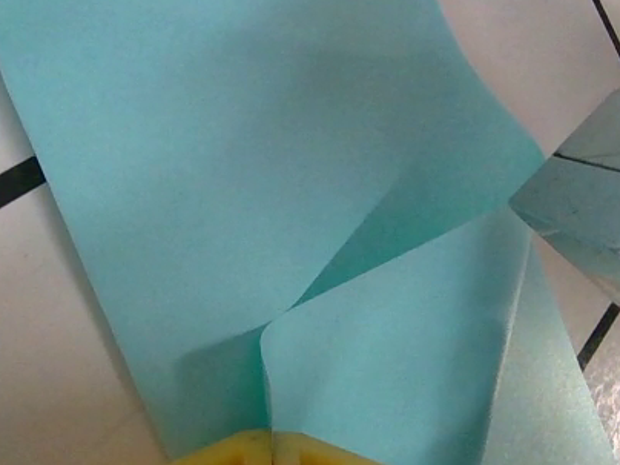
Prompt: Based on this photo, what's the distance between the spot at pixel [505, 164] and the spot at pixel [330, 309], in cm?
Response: Around 6.3 cm

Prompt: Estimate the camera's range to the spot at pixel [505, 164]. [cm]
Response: Around 14.4 cm

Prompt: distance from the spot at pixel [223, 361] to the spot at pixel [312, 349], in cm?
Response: Around 1.6 cm

